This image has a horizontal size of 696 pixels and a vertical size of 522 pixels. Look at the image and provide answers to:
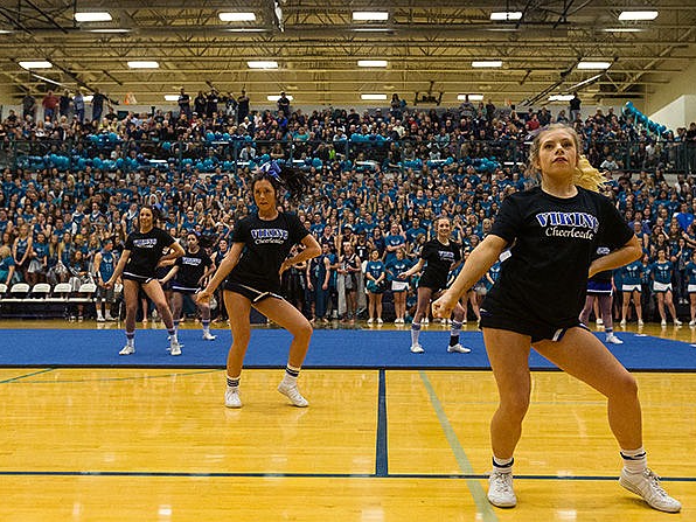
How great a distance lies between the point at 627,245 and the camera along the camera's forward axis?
12.9ft

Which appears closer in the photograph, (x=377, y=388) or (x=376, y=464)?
(x=376, y=464)

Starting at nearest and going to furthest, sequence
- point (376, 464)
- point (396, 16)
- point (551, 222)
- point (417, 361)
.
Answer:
point (551, 222) < point (376, 464) < point (417, 361) < point (396, 16)

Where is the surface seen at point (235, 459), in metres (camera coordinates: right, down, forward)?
(-0.69, 1.21, 4.48)

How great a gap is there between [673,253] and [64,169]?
17421 mm

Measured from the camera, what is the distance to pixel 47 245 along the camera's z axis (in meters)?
19.4

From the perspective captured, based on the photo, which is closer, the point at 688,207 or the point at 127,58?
the point at 688,207

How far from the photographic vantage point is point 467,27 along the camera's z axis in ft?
81.4

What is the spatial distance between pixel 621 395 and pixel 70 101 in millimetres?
30851

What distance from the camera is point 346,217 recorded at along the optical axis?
64.1 feet

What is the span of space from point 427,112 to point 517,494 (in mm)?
25007

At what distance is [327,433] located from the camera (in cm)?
523

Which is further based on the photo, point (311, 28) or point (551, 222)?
point (311, 28)

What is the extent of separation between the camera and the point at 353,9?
23.3 m

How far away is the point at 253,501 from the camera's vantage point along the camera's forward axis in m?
3.64

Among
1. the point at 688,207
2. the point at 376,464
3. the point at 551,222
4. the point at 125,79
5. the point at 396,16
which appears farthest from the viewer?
the point at 125,79

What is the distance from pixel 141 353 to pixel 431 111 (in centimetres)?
1808

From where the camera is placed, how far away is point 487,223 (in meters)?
18.7

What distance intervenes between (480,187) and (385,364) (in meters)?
13.0

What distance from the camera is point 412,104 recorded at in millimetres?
39116

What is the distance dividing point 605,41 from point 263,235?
25.5 metres

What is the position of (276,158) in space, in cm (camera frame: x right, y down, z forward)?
(-216, -309, 2210)

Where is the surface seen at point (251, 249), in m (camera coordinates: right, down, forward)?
(-0.85, -0.10, 6.48)
